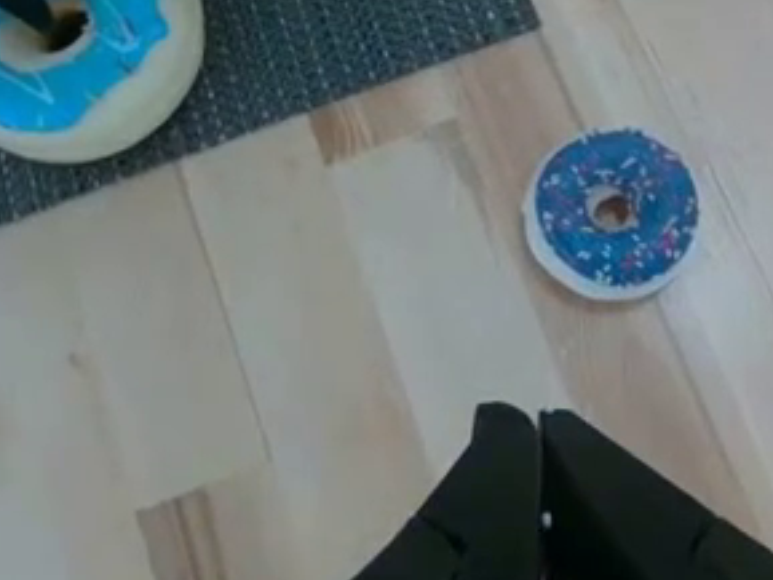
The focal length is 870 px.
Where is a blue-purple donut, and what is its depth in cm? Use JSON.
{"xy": [613, 204], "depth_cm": 24.5}
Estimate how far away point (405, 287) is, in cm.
26.1
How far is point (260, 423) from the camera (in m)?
0.26
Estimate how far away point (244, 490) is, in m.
0.25
